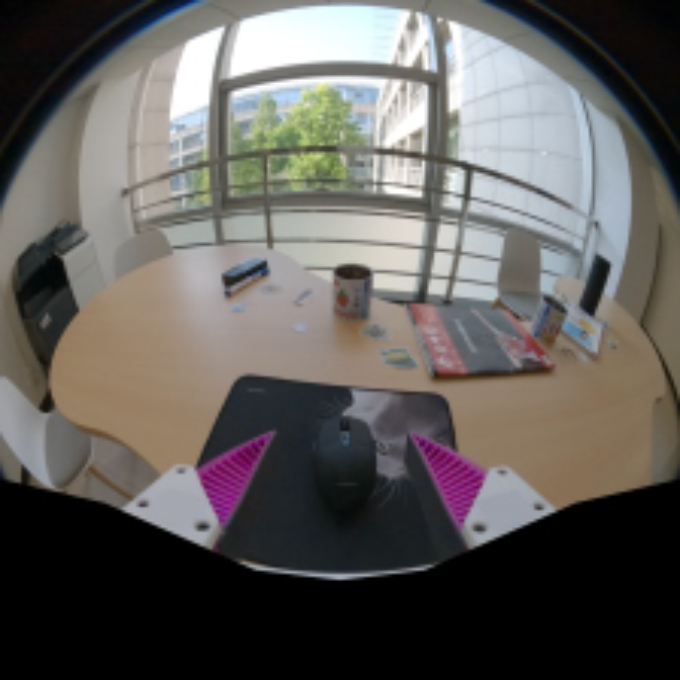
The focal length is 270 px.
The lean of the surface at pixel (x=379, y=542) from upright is 90 deg.
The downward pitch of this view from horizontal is 38 deg.
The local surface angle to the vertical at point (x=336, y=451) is 76 deg.
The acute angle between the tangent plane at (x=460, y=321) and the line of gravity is 89 deg.
